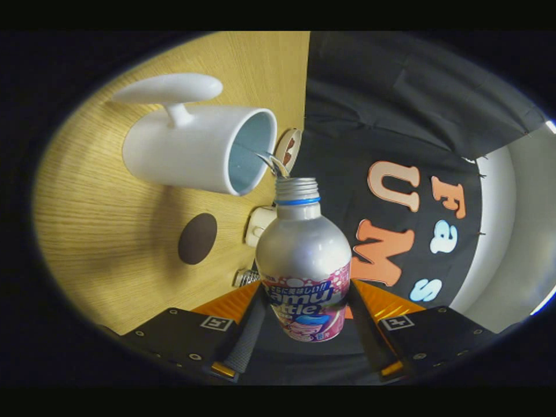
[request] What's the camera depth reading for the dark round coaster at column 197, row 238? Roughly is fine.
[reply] 11 in
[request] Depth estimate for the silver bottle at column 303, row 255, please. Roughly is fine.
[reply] 4 in
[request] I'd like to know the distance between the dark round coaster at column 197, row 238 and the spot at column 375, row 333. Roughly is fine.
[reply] 11 in
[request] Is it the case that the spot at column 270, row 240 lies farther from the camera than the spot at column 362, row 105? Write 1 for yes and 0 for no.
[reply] 0
